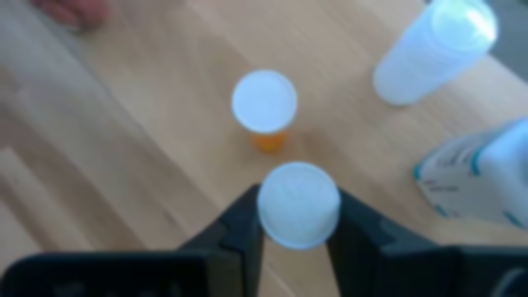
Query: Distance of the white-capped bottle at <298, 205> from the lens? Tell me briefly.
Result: 82 mm, roughly.
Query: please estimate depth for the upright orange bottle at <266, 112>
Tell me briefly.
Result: Close to 107 mm.
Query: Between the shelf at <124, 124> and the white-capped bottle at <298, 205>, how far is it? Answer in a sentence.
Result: It comes to 307 mm.
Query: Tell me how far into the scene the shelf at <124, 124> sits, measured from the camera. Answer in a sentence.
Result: The depth is 322 mm.
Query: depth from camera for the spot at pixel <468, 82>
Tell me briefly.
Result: Approximately 171 mm.
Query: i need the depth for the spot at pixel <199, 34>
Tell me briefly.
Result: Depth: 179 mm.
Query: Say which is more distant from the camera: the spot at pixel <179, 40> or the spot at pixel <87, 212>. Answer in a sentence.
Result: My answer is the spot at pixel <87, 212>.
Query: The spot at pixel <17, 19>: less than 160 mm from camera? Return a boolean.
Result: false
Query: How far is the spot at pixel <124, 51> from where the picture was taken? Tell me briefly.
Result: 178 mm, roughly.
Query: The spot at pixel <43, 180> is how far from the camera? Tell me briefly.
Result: Roughly 312 mm.
